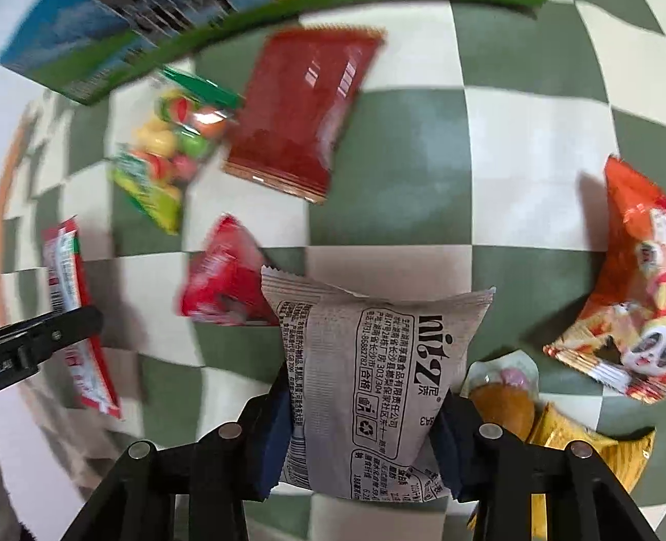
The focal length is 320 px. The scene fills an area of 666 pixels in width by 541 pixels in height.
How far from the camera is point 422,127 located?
122 mm

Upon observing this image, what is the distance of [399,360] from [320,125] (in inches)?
4.10

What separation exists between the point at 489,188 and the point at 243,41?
15.6cm

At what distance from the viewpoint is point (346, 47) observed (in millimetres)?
125

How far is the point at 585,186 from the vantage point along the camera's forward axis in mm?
103

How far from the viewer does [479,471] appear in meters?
0.058

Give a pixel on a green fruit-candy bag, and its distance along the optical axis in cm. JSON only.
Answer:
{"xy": [166, 156], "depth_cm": 15.8}

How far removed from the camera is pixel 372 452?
0.088 metres

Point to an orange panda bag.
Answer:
(643,290)

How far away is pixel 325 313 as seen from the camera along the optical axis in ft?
0.311

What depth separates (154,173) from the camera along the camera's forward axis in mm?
162

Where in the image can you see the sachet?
(70, 299)

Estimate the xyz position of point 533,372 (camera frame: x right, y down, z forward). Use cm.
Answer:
(8.9, 4.5, 11.7)

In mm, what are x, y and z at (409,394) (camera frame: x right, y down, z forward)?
(22, 35, 84)

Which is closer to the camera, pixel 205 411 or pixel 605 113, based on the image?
pixel 605 113

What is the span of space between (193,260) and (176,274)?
0.64 inches

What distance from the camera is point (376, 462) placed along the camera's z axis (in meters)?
0.088

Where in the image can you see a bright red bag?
(227, 278)

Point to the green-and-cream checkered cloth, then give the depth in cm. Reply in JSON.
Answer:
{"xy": [412, 156], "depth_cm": 12.4}

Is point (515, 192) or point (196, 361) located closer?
point (515, 192)

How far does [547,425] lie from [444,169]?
12.4 cm

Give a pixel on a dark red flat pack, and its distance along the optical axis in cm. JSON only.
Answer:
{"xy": [299, 110], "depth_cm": 13.4}
